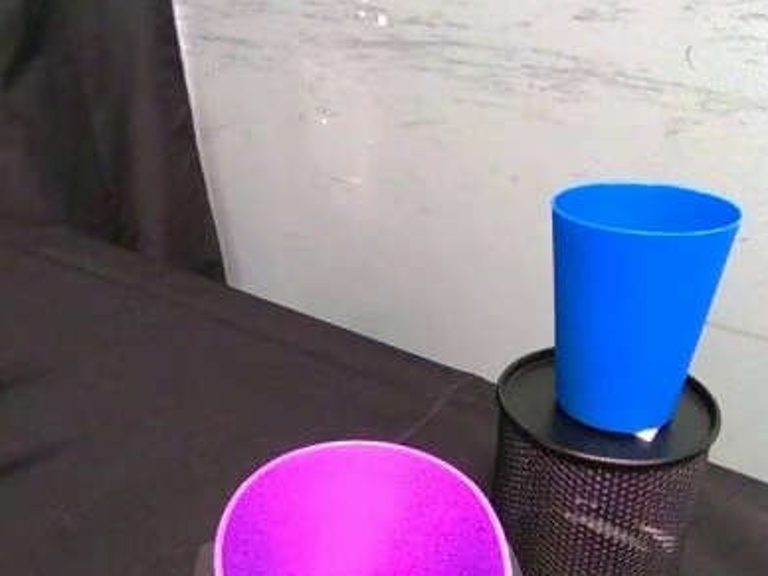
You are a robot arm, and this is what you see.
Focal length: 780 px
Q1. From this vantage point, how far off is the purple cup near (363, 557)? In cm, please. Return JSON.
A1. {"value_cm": 16.6}

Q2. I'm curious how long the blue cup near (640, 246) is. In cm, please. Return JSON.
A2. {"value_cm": 9.5}

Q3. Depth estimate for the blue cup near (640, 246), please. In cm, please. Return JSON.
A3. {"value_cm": 25.3}

